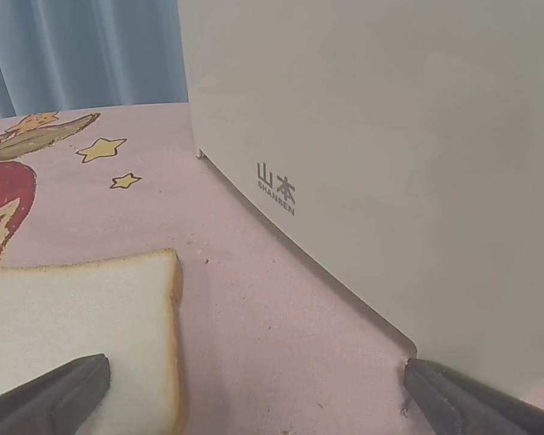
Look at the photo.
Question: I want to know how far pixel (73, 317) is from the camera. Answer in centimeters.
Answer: 10.4

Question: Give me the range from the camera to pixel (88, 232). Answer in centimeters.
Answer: 15.0

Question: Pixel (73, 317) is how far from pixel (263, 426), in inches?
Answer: 3.2

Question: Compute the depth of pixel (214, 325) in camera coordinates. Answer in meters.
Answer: 0.110

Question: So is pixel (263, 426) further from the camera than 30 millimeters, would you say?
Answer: yes

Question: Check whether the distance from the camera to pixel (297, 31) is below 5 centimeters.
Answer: no

